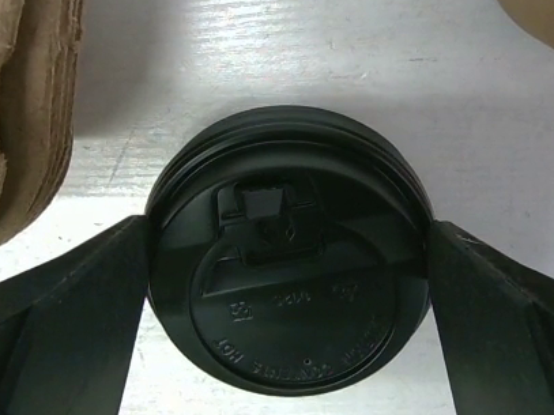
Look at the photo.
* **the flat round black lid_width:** 7.4 cm
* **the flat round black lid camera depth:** 14.7 cm
